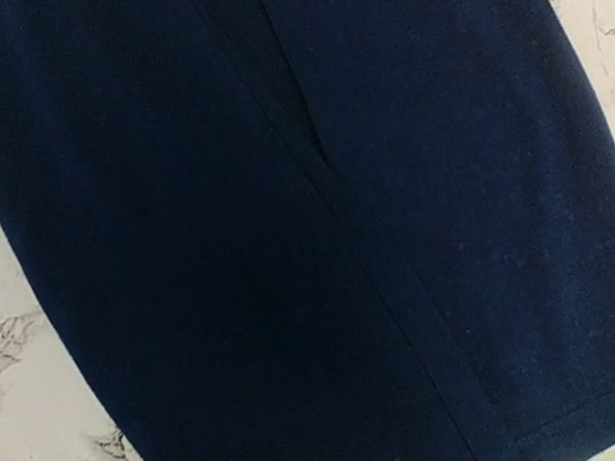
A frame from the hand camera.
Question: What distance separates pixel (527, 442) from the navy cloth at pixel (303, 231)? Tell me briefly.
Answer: Close to 12.1 cm.

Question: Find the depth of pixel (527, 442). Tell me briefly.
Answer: Approximately 14.1 cm.

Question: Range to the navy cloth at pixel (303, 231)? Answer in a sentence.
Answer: The depth is 13.3 cm.

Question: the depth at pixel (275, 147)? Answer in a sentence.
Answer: The camera is 13.1 cm from pixel (275, 147).

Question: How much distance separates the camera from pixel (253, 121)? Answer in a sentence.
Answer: It's roughly 13.0 cm from the lens.

